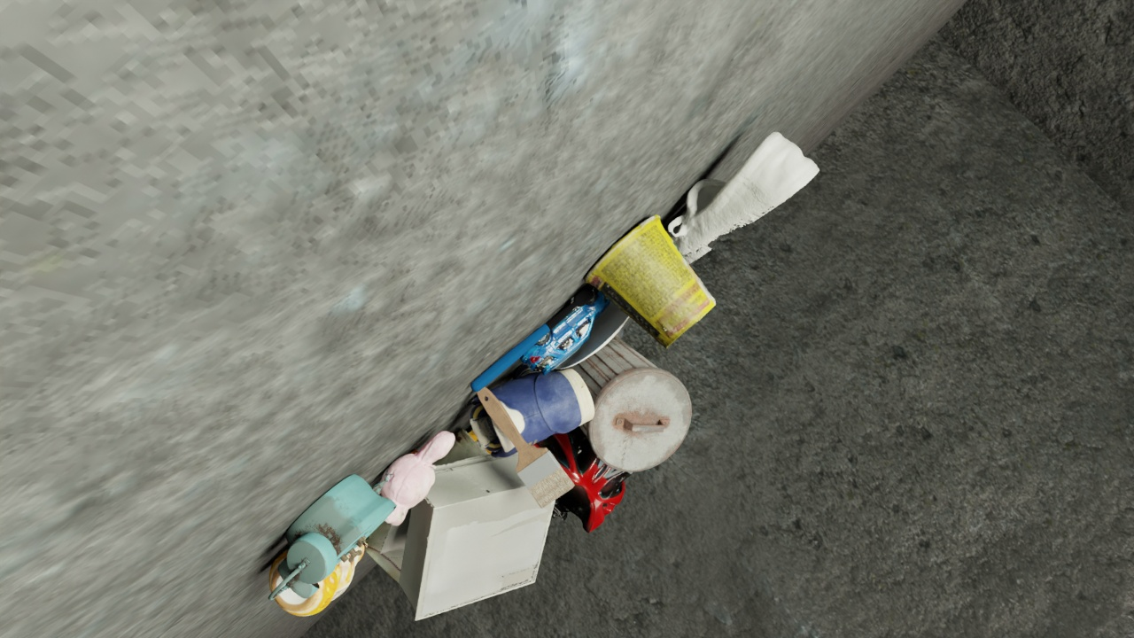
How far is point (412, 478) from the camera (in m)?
0.807
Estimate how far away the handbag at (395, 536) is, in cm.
108.3
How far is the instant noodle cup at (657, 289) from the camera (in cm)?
81.2
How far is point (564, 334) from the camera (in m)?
0.863
